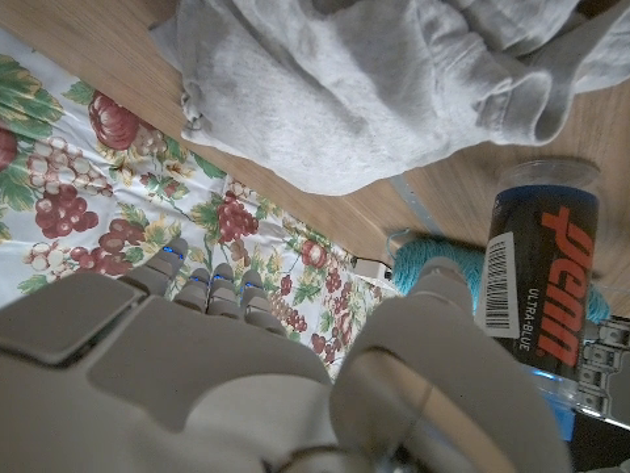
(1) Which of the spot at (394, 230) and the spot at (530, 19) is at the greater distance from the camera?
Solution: The spot at (394, 230) is deeper.
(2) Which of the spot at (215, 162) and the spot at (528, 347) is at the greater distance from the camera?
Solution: The spot at (215, 162) is deeper.
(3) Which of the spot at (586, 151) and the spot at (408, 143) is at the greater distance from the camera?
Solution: The spot at (586, 151) is deeper.
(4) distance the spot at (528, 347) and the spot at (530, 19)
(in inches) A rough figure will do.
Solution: Roughly 7 inches in a straight line.
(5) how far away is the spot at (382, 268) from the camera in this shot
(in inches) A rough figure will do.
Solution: The spot at (382, 268) sits about 32 inches away.
